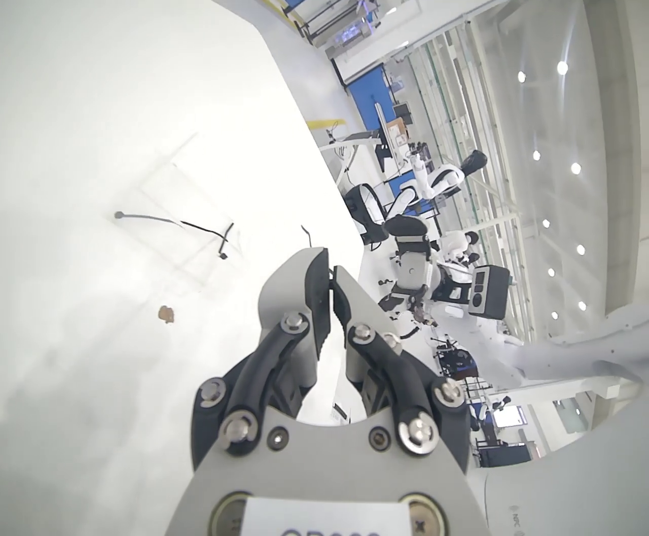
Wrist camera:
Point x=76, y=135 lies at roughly 15.6 centimetres from the camera.
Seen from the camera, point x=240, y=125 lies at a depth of 34.1 centimetres.
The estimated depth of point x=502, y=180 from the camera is 504.7 centimetres.
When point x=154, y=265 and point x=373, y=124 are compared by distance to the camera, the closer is point x=154, y=265.
